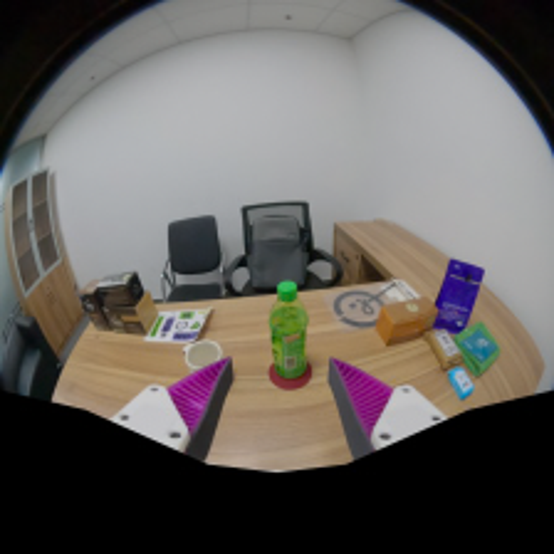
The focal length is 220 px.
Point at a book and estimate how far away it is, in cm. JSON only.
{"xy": [176, 325], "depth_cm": 54.7}
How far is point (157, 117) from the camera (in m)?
1.154
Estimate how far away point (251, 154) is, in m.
1.446
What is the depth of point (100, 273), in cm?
169.0
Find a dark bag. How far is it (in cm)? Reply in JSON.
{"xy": [115, 302], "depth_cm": 45.5}
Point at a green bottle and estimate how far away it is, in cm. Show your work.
Position in the image: (288, 332)
Edge pixels: (270, 330), (305, 330)
Span in pixels = 305 - 270 = 35 px
Real span ≈ 5.3 cm
Depth = focal length × real span / span in pixels = 220 × 5.3 / 35 = 33.3 cm
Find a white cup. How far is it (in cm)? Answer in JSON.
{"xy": [196, 354], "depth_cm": 38.4}
